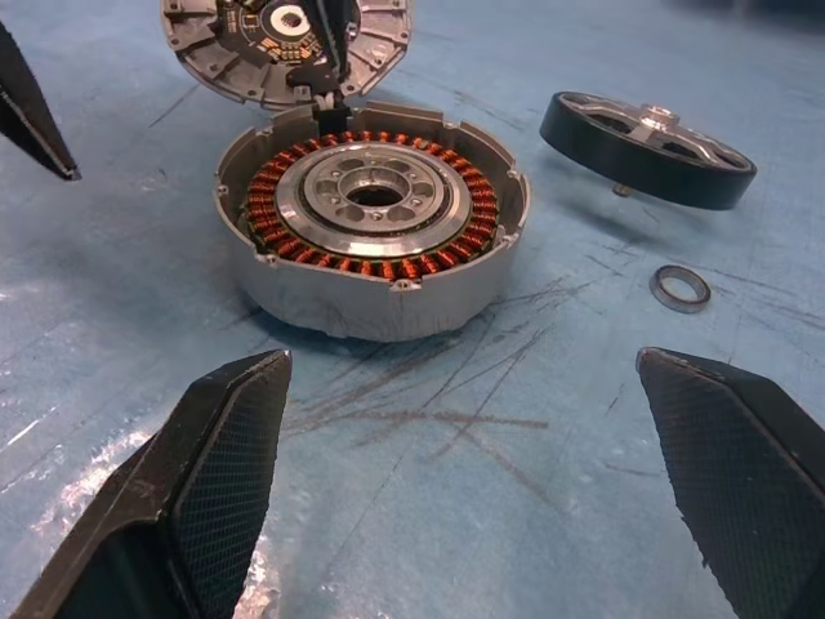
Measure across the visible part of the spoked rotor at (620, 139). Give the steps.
True size ≈ 7.9 cm
Edges: (545, 114), (749, 183)
Size in the image = √((749 - 545)² + (183 - 114)²) = 215 px
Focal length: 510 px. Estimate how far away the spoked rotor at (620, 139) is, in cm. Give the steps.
Distance from the camera = focal length × true size / size in the image = 510 × 7.9 / 215 = 18.7 cm
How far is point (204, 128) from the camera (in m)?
0.220
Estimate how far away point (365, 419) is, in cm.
13.8
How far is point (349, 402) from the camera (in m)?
0.140
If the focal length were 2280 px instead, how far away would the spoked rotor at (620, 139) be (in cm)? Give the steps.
Distance from the camera = focal length × true size / size in the image = 2280 × 7.9 / 215 = 83.8 cm
